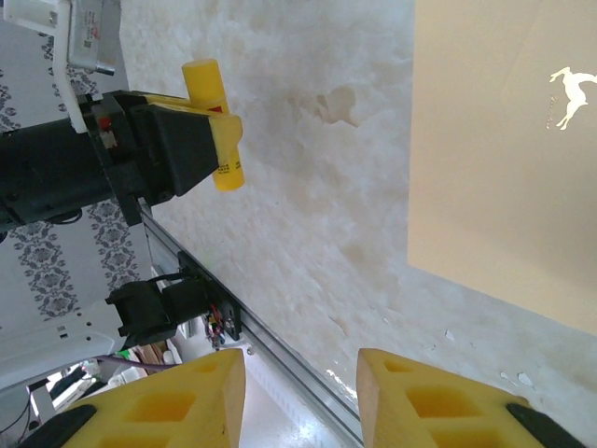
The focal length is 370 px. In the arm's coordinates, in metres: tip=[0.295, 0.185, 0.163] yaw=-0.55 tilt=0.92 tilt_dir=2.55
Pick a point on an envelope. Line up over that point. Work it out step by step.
Envelope: pixel (502, 214)
Spot straight below the gripper: (544, 223)
Offset right in the image ~ -0.020 m
Offset up in the image ~ -0.002 m
Image right, in the arm's axes = (cos(yaw), sin(yaw)) = (cos(-0.55), sin(-0.55)) = (0.853, -0.523)
Image up, in the arm's axes = (-sin(yaw), cos(yaw)) = (0.523, 0.853)
Move = offset right * image right + offset up * image up = -0.020 * (0.853, -0.523) + (-0.002) * (0.523, 0.853) = (-0.018, 0.009) m
New position = tip + move = (0.295, 0.185) + (-0.018, 0.009) = (0.277, 0.194) m
Distance to move = sqrt((-0.018)**2 + 0.009**2) = 0.02012 m
Lined up already (within 0.02 m)? 0.02012 >= 0.02, so no
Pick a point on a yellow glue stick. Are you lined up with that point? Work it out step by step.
Yellow glue stick: pixel (201, 75)
Spot straight below the gripper: (544, 223)
Offset right in the image ~ -0.197 m
Offset up in the image ~ 0.063 m
Image right, in the arm's axes = (cos(yaw), sin(yaw)) = (cos(-0.55), sin(-0.55)) = (0.853, -0.523)
Image up, in the arm's axes = (-sin(yaw), cos(yaw)) = (0.523, 0.853)
Move = offset right * image right + offset up * image up = -0.197 * (0.853, -0.523) + 0.063 * (0.523, 0.853) = (-0.135, 0.157) m
New position = tip + move = (0.295, 0.185) + (-0.135, 0.157) = (0.160, 0.342) m
Distance to move = sqrt((-0.135)**2 + 0.157**2) = 0.207 m
Lined up (within 0.02 m)? 0.207 >= 0.02, so no
